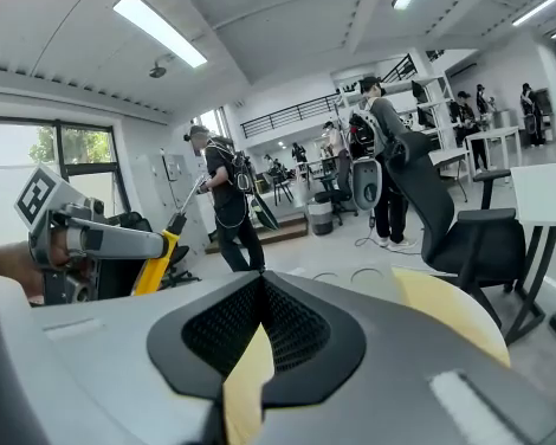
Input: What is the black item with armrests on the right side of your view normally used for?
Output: Sitting on
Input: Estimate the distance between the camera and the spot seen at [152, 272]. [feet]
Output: 0.5 feet from the camera.
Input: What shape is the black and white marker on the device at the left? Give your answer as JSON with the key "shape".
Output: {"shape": "square"}
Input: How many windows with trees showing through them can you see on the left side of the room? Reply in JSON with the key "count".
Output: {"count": 1}
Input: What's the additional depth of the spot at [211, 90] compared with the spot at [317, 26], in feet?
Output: The spot at [211, 90] is 3.4 feet farther back.
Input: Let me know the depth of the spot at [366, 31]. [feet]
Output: Estimated at 5.5 feet.
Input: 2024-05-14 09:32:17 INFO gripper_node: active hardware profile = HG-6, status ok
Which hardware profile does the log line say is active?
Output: HG-6
